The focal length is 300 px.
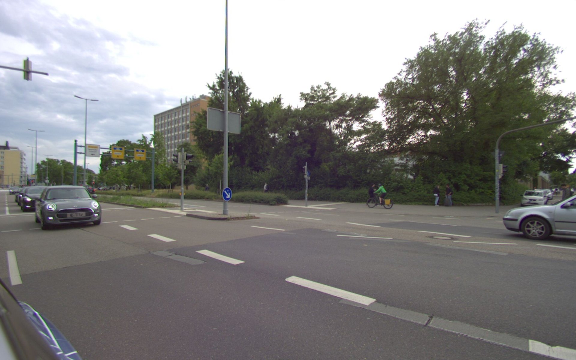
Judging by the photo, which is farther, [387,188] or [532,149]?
[532,149]

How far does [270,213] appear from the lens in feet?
58.8

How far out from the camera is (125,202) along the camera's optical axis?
2295 centimetres

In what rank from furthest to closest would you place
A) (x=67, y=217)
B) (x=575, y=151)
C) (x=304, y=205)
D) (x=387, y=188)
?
(x=575, y=151)
(x=304, y=205)
(x=387, y=188)
(x=67, y=217)

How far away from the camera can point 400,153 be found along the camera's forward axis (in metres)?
36.4

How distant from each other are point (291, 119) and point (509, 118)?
20.0m

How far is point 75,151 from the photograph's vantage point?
41.4m

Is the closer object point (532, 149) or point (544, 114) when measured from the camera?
point (544, 114)

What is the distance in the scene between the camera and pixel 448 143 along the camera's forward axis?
26.7 metres

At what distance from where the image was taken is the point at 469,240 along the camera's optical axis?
8.07m

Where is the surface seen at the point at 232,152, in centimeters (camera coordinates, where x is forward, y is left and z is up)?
(4617, 782, 396)

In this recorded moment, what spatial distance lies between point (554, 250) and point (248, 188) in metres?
34.9

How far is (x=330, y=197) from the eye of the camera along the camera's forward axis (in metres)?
29.2

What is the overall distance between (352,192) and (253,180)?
15417 millimetres

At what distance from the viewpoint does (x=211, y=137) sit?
42.8 meters

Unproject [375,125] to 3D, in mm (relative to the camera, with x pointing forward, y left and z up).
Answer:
(36193, -11106, 6313)

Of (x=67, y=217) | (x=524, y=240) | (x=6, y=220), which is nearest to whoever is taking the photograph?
(x=524, y=240)

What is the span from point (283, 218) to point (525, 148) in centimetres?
3727

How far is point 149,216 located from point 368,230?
10108 mm

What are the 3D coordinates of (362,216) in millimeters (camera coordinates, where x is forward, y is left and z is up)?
(16605, -4388, -2043)

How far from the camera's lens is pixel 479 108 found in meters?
24.0

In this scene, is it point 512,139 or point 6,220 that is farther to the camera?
point 512,139

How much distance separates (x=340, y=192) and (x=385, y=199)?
728 cm
